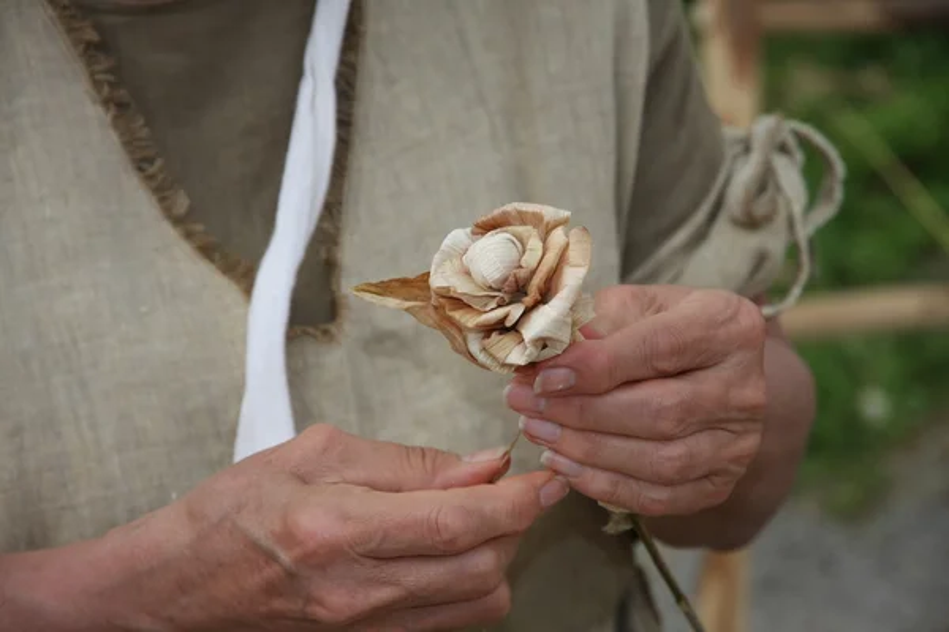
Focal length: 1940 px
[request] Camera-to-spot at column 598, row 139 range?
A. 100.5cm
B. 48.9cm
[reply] A.
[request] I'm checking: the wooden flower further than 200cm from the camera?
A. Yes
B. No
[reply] B.
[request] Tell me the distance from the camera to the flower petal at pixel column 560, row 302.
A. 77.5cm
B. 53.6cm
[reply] A.
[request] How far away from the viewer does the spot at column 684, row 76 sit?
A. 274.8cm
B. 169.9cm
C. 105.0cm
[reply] C.
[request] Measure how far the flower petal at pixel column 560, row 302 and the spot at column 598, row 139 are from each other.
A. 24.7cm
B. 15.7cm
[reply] A.
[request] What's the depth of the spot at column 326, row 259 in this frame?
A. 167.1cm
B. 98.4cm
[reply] B.
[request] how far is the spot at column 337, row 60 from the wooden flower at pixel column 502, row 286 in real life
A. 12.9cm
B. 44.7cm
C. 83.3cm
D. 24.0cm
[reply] D.
